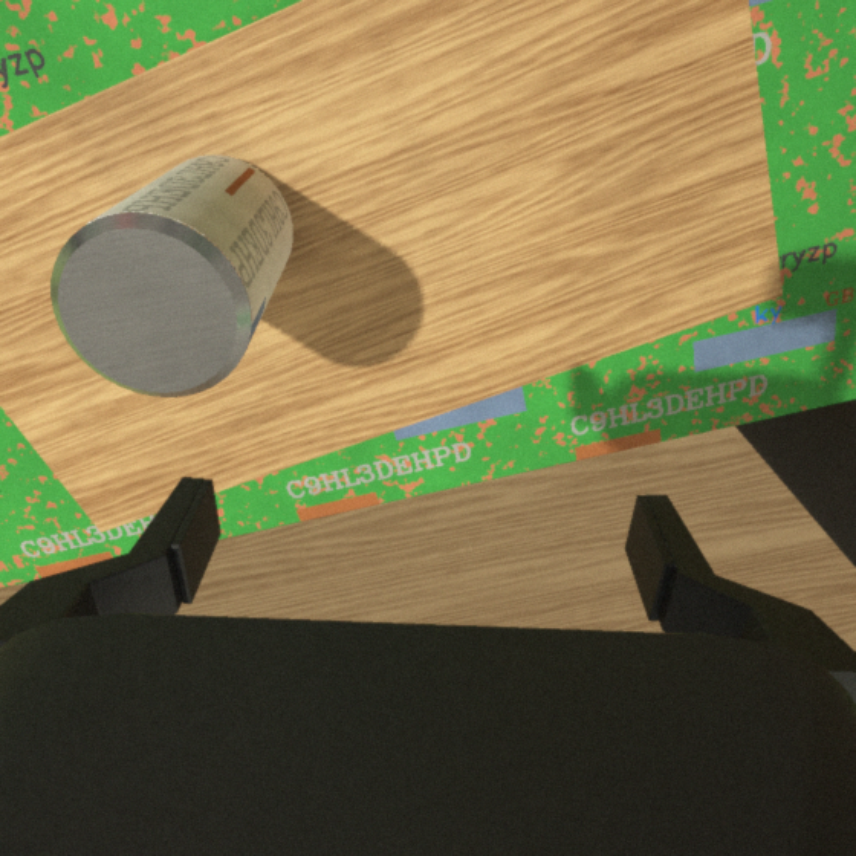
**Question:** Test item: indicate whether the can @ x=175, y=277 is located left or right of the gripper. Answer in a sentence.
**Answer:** The side of the gripper that the can @ x=175, y=277 is on is the left.

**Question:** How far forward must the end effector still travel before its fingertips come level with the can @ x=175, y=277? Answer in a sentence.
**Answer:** The along-axis distance from the fingertips to the can @ x=175, y=277 works out to 11.1 centimetres.

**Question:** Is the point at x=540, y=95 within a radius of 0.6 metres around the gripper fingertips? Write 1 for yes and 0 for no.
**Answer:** 1

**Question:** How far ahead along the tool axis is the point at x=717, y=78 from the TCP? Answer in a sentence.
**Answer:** The approach depth from the fingertips to the point at x=717, y=78 is about 24.7 centimetres.

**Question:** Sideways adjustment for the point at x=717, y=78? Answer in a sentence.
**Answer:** In the left-right direction, the point at x=717, y=78 is displaced from the claw by 12.8 centimetres to the right.

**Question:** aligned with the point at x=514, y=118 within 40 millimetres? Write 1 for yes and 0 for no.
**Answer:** 0

